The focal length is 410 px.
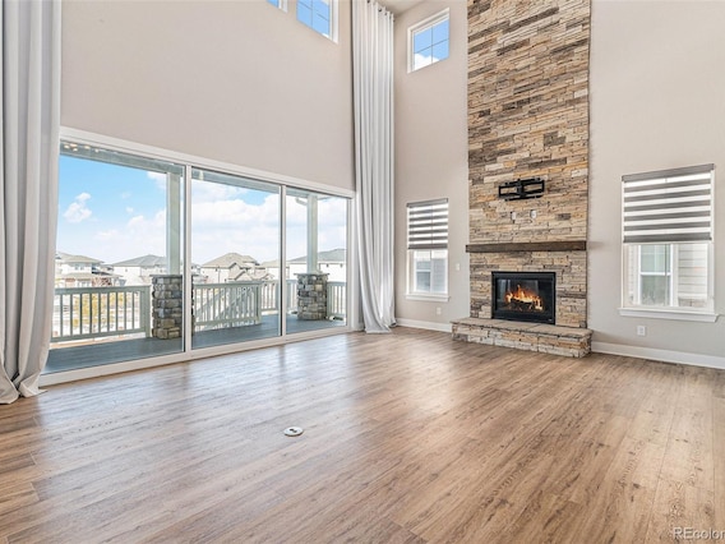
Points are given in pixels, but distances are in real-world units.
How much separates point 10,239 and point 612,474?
4.60 meters

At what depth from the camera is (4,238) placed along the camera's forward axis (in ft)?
10.6

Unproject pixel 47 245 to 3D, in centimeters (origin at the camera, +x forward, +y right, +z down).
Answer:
(352, -280, -23)

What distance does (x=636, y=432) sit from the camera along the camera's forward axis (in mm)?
2828

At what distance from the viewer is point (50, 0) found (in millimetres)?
3480

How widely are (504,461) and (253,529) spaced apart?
4.71 ft

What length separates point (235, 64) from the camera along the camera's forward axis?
5.06 m

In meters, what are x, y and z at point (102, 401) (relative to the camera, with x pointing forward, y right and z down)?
(3.23, -2.11, 1.05)

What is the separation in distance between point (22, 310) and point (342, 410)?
9.30 feet

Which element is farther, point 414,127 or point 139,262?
point 414,127

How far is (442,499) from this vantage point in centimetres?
197

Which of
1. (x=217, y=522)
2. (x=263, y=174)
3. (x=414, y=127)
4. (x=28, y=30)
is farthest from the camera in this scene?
(x=414, y=127)

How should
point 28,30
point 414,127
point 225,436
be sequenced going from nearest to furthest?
point 225,436 → point 28,30 → point 414,127

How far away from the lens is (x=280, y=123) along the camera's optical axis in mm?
5639

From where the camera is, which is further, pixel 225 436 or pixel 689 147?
pixel 689 147

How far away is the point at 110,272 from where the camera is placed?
4.08 m

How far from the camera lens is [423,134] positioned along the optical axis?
7.16 meters

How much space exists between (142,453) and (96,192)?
9.34 feet

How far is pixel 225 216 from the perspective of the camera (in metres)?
5.07

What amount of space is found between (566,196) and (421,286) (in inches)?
106

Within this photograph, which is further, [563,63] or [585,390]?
[563,63]

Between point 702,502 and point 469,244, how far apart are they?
15.7 ft

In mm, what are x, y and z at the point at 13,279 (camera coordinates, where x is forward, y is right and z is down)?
(3297, -2921, 58)
